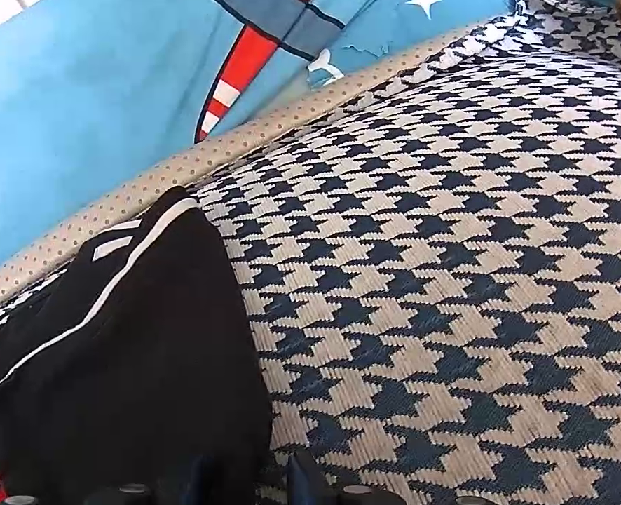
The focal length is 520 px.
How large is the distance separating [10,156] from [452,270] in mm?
303

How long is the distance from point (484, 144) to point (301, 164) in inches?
4.15

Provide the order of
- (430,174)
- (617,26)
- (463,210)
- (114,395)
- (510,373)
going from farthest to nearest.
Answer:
(617,26) → (430,174) → (463,210) → (114,395) → (510,373)

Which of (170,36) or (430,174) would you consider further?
(170,36)

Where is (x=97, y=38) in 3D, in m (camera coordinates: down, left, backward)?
(-0.155, 0.140, -0.323)

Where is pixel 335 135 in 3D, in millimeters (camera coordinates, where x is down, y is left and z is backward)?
(-73, -16, -321)

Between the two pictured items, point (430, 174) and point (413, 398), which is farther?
point (430, 174)

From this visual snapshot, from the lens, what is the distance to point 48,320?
0.258 meters

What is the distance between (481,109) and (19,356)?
0.293 metres

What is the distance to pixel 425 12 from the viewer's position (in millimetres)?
369

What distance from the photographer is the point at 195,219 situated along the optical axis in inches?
10.07

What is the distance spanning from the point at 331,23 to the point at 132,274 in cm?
23.2

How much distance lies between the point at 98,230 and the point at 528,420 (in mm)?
285

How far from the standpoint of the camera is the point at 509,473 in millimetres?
134

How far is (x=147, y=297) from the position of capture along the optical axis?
0.229 m

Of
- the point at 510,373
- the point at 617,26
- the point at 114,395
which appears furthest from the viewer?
the point at 617,26

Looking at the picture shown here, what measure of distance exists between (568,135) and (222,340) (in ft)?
0.652

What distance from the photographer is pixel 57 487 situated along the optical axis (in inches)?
6.56

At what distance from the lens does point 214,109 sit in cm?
35.2

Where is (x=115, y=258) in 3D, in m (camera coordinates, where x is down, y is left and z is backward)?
(0.001, 0.108, -0.277)

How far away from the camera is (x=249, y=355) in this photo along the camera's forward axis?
0.629 ft

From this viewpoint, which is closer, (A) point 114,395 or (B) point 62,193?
(A) point 114,395

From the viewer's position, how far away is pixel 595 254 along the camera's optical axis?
18.2 cm
